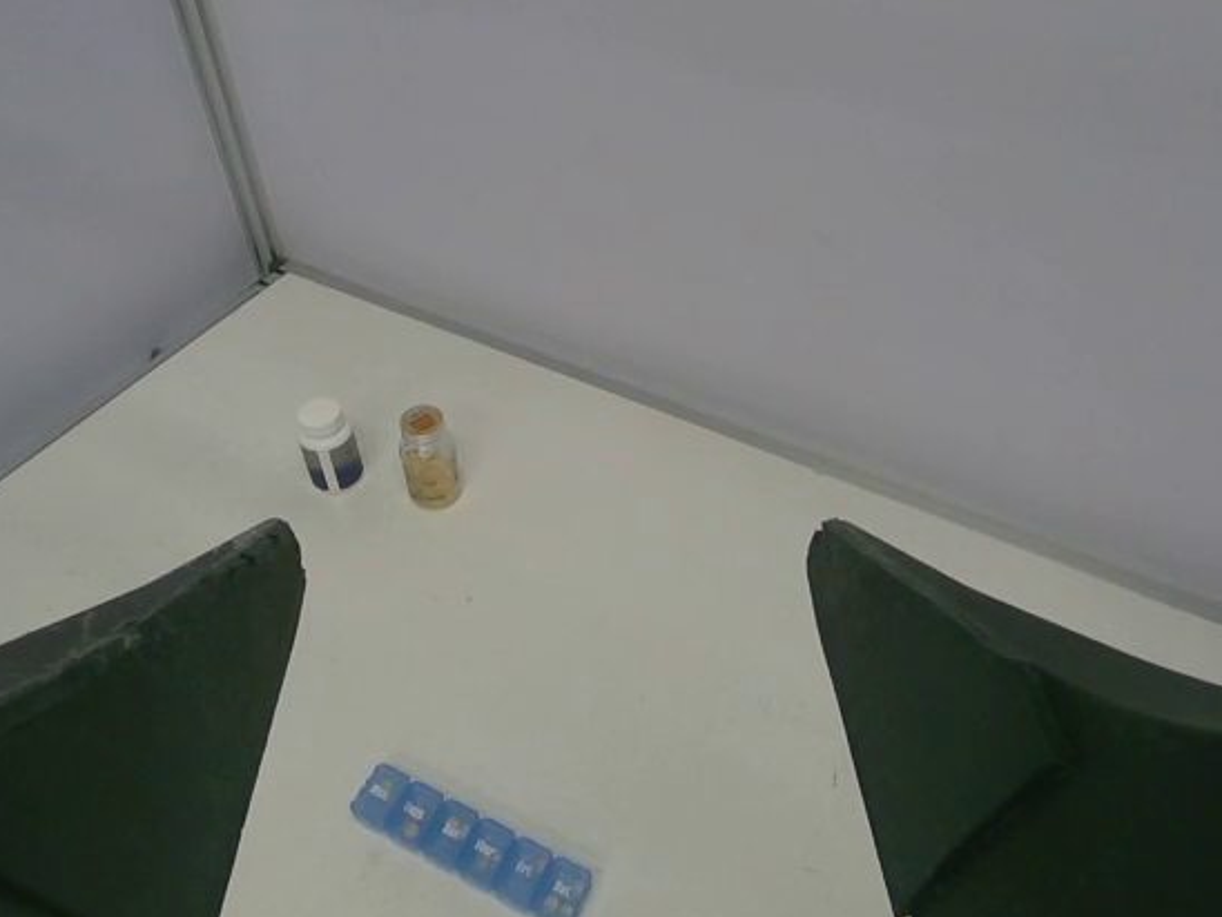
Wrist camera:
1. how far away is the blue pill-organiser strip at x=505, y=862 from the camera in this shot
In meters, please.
0.568 m
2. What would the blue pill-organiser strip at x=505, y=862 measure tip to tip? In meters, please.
0.170 m
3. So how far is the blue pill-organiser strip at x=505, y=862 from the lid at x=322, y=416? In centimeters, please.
40.4 cm
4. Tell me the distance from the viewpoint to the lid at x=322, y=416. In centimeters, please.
77.6 cm
